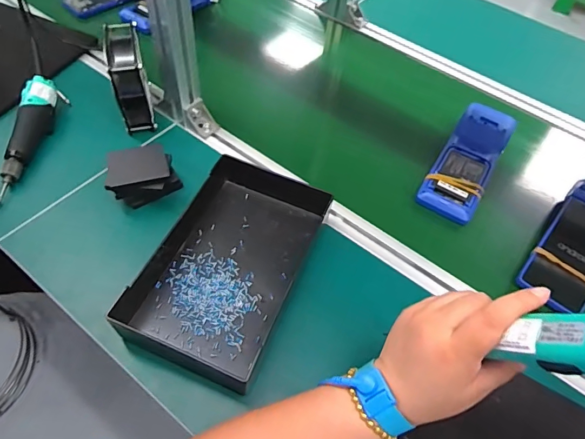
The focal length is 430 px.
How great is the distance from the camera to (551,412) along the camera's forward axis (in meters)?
0.435

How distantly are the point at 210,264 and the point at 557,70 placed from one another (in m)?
1.000

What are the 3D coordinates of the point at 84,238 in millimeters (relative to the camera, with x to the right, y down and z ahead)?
(-269, 25, 551)

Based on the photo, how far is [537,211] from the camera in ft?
2.529

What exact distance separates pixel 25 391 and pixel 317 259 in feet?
3.224

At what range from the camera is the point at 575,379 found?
0.490m

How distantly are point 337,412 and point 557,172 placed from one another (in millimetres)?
642

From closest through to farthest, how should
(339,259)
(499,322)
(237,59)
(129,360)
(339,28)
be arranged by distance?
1. (499,322)
2. (129,360)
3. (339,259)
4. (339,28)
5. (237,59)

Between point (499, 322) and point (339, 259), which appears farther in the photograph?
point (339, 259)

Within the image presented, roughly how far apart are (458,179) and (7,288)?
916 millimetres

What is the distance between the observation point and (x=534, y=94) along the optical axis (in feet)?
3.545

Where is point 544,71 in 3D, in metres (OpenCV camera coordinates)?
(0.622, -0.365, 1.052)

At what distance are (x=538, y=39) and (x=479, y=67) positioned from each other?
13.7 cm

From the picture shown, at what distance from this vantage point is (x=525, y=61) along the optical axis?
1049 mm

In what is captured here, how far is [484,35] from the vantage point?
1044 millimetres

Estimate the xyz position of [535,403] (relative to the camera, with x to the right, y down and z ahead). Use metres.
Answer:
(0.251, 0.190, 0.441)

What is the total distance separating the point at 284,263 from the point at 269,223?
0.208 ft

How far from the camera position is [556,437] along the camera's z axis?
1.397ft

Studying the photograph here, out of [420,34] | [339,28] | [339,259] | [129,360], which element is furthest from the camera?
[420,34]

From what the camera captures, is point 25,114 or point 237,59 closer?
point 25,114

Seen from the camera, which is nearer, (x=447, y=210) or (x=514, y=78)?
(x=447, y=210)

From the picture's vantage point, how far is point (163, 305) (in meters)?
0.490

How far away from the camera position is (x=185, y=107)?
642 mm
